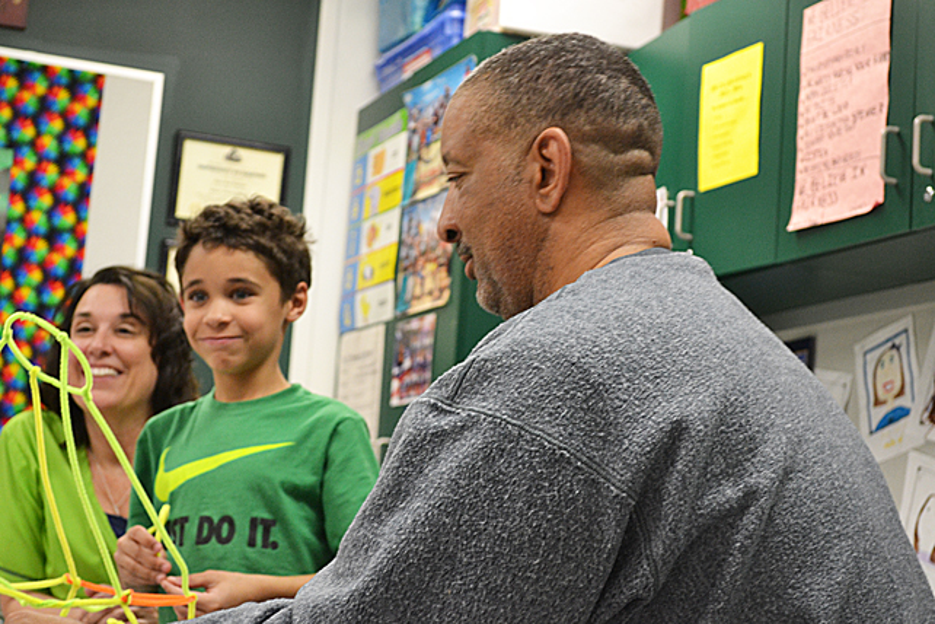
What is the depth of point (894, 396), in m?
2.13
